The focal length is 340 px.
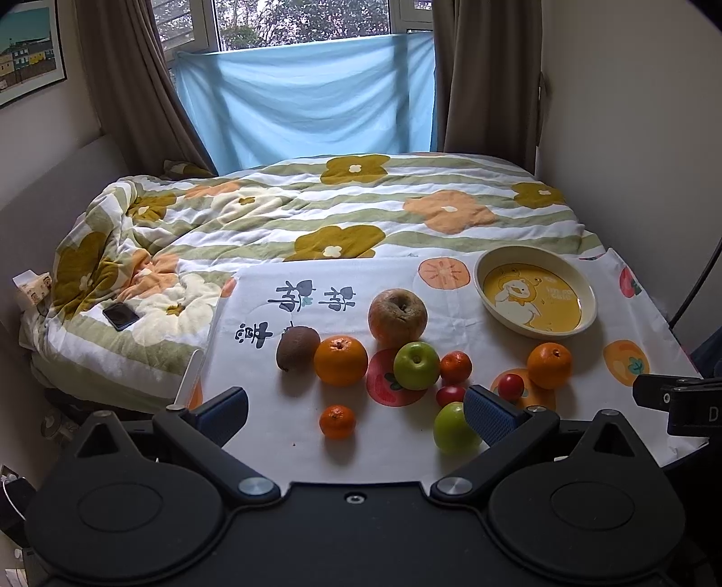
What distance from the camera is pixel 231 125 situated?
1476 millimetres

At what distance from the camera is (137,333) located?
0.72 meters

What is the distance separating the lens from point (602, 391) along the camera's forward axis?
33.8 centimetres

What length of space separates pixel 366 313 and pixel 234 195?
3.102ft

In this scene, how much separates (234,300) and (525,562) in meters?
0.52

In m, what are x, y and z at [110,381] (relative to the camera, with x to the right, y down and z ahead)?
(-0.613, 0.171, 0.668)

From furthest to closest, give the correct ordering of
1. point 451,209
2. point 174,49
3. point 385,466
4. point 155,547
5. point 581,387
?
point 174,49
point 451,209
point 581,387
point 385,466
point 155,547

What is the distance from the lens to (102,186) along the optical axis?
115.1 centimetres

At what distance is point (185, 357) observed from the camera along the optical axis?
2.198 feet

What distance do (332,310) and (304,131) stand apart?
1.42 meters

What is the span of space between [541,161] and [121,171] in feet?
6.94

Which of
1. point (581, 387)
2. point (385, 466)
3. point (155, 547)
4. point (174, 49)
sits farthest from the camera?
point (174, 49)

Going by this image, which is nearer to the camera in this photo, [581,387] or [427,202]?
[581,387]

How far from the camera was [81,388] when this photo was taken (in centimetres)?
69.6

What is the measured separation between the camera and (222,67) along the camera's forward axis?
124.4 centimetres

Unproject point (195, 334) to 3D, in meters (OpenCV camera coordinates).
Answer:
(-0.365, 0.049, 0.709)

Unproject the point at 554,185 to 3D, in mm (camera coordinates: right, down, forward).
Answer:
(920, -588, 1279)

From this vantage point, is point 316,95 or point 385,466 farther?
point 316,95

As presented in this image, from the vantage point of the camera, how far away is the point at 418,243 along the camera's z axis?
2.896 ft

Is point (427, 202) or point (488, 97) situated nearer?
point (427, 202)

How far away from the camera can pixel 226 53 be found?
3.919ft

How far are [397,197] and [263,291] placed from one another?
72.3 centimetres

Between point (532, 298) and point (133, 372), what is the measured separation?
838 millimetres
